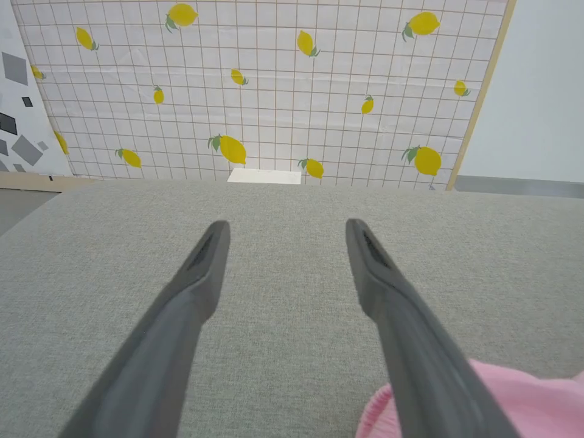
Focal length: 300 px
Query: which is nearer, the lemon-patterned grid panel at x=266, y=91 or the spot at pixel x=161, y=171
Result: the lemon-patterned grid panel at x=266, y=91
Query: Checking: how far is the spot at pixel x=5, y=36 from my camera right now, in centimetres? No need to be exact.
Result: 71 centimetres
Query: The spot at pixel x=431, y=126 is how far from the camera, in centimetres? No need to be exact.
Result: 83 centimetres
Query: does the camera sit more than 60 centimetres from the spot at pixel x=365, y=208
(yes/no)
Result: no
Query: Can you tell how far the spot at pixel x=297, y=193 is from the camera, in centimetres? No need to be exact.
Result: 39 centimetres
